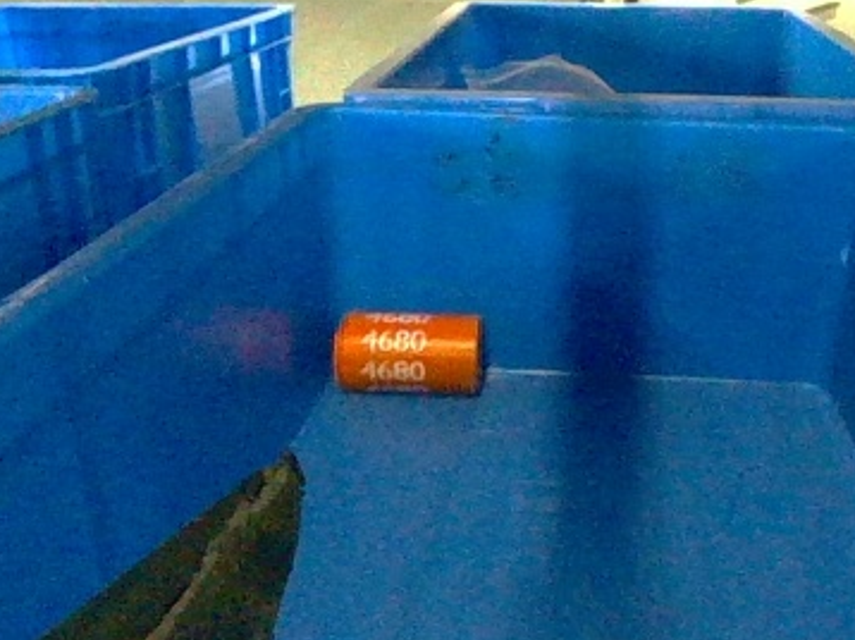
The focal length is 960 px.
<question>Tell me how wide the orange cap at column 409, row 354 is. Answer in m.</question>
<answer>approximately 0.043 metres</answer>
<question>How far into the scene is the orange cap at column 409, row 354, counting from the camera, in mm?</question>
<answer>approximately 520 millimetres</answer>
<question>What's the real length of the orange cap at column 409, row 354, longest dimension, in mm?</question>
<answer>approximately 82 millimetres</answer>
